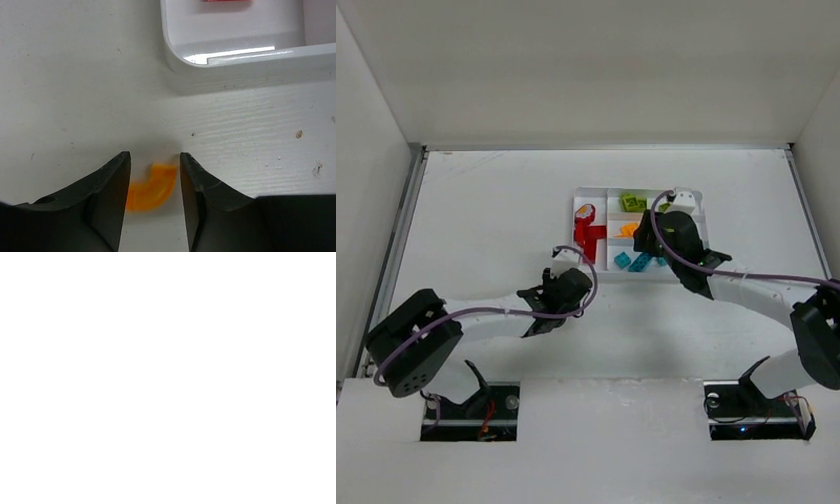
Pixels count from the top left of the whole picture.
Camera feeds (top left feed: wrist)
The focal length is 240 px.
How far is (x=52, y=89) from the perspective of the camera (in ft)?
0.504

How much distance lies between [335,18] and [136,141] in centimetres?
12.9

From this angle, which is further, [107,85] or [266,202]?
[107,85]

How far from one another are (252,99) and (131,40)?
0.289 ft

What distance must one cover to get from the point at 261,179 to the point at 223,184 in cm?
7.6

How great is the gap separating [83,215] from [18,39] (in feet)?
0.463

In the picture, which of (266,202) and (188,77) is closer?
(266,202)

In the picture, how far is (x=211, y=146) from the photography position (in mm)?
155

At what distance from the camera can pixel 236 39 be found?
0.491ft

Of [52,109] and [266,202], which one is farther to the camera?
[52,109]

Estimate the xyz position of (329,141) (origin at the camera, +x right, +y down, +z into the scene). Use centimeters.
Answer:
(10.7, 1.0, 15.4)

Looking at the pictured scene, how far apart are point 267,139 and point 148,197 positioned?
8.8 centimetres

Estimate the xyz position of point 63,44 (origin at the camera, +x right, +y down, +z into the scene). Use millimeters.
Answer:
(-68, -53, 152)

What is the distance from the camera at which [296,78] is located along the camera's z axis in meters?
0.152

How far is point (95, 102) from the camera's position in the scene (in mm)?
154

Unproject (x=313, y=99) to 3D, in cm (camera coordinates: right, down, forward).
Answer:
(9.5, -1.8, 15.3)

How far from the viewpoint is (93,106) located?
15.4cm

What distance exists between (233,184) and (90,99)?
0.111m

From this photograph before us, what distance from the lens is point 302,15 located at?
0.148 m

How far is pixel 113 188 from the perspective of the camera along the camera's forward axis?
0.098m

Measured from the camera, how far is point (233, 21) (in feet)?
0.489
